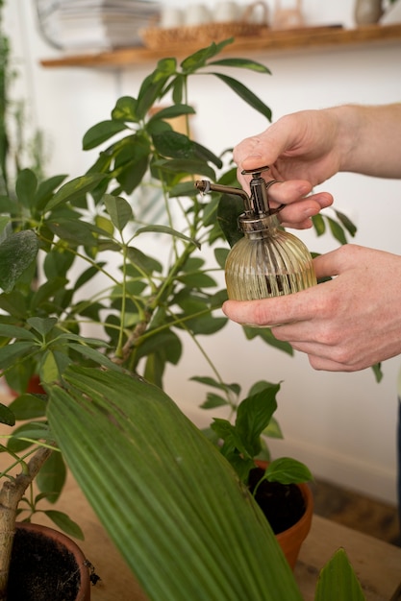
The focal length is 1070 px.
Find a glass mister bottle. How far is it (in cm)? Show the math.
Position in the image: (263, 248)
Opposite edges: (242, 172), (280, 295)
Size in the image = sqrt((280 - 242)**2 + (295 - 172)**2) = 129 px
True size ~ 13.5 cm
Distance from the camera = focal length * true size / size in the image = 1070 * 13.5 / 129 = 112.0 cm
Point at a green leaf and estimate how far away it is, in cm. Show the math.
Position in the image: (256, 418)
Opposite edges: (247, 452), (268, 387)
Size in the image = sqrt((268 - 247)**2 + (452 - 387)**2) = 68 px
True size ~ 8.0 cm
Distance from the camera = focal length * true size / size in the image = 1070 * 8.0 / 68 = 125.9 cm
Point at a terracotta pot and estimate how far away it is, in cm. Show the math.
Position in the image: (298, 528)
Opposite edges: (293, 568), (296, 485)
Size in the image = sqrt((296 - 293)**2 + (568 - 485)**2) = 83 px
True size ~ 9.7 cm
Distance from the camera = focal length * true size / size in the image = 1070 * 9.7 / 83 = 125.0 cm
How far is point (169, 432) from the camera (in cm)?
97.7
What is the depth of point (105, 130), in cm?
135.2
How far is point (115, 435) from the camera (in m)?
0.951
